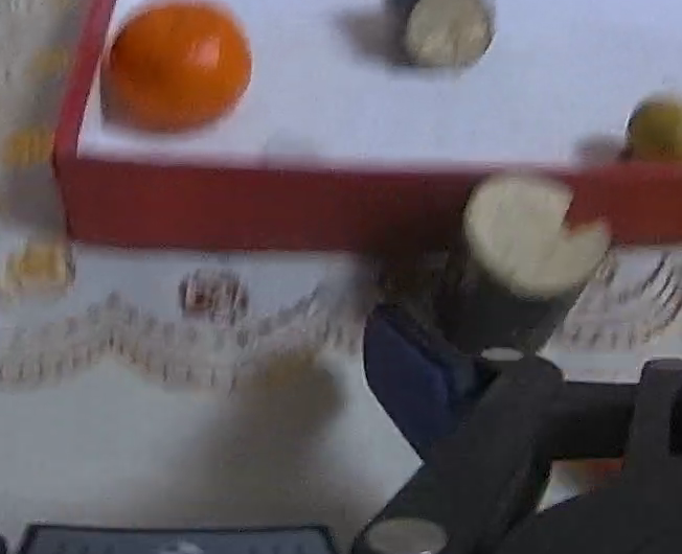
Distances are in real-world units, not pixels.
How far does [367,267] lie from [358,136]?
0.05m

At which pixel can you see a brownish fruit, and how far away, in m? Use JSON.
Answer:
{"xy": [667, 128], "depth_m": 0.220}

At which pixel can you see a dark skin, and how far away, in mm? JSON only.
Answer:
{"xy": [520, 264], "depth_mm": 168}

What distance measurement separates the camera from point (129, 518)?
5.88 inches

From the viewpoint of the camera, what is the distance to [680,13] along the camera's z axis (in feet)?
1.05

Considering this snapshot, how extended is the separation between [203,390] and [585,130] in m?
0.16

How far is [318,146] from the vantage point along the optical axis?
23.4 cm

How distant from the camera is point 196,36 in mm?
218

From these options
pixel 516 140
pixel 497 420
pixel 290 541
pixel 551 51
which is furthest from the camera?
pixel 551 51

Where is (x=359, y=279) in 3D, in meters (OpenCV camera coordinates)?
(0.005, 0.001, 0.202)

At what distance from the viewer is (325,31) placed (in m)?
0.28

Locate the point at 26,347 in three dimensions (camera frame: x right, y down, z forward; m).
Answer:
(-0.073, 0.018, 0.174)

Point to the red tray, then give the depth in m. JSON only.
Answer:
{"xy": [411, 202], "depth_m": 0.190}

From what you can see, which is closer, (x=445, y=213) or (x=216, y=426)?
(x=216, y=426)

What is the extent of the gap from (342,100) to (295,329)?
0.311 ft

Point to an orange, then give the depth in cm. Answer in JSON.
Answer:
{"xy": [179, 65], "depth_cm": 21.5}

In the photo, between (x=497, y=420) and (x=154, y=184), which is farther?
(x=154, y=184)

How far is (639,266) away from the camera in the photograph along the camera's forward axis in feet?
0.70

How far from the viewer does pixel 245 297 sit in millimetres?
194

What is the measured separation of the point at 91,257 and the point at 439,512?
0.479ft

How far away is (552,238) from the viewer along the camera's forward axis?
0.17 metres
